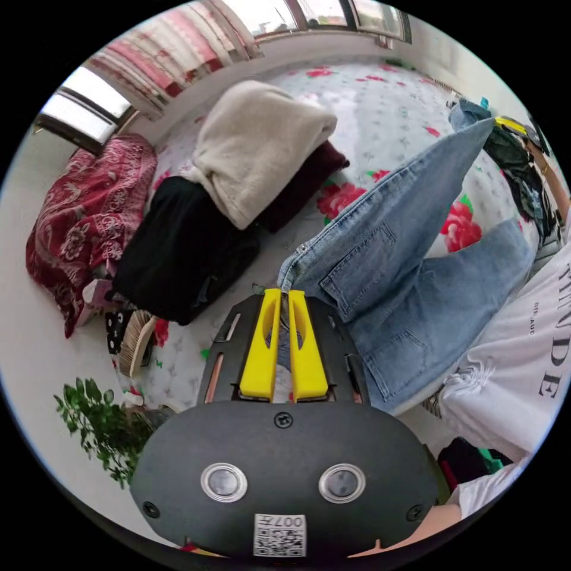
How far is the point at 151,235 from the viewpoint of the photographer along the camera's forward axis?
279mm

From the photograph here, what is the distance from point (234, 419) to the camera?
1.78 inches

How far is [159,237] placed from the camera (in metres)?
0.277

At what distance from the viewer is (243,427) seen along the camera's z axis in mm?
43

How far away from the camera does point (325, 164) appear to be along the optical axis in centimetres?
30.5

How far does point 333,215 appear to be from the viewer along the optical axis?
0.403 m

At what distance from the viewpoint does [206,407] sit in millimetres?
48

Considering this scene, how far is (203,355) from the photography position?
1.431ft

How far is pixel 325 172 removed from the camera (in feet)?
1.047

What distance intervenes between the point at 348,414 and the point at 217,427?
1.80 inches

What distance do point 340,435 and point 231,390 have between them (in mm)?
45

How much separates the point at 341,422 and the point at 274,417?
23 millimetres

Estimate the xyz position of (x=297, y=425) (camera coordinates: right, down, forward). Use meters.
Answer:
(0.004, 0.045, 0.044)

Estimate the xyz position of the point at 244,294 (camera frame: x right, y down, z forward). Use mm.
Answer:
(-114, 12, 437)

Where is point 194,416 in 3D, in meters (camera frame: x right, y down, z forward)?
(-0.033, 0.045, 0.044)
